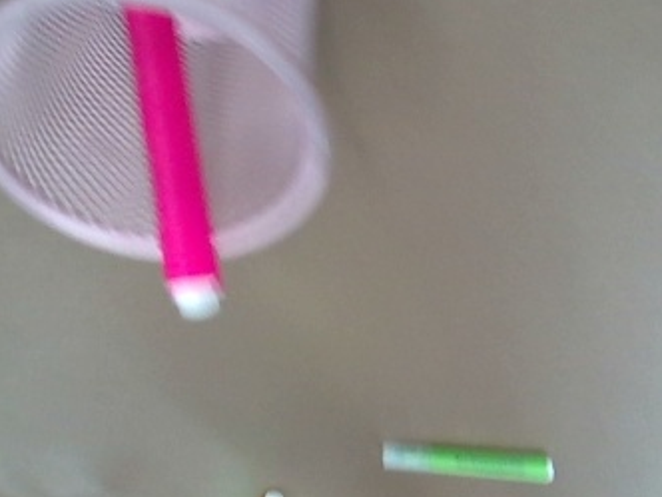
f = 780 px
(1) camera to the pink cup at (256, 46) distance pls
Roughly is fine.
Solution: 17 centimetres
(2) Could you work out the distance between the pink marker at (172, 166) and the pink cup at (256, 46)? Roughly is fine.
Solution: 5 centimetres
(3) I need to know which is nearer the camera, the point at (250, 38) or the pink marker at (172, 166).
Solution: the point at (250, 38)
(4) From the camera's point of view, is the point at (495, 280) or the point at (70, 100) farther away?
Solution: the point at (495, 280)
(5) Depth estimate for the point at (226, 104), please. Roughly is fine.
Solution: 24 centimetres
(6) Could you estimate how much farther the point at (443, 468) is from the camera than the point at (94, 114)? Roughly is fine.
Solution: 33 centimetres
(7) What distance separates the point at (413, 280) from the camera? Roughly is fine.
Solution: 40 centimetres
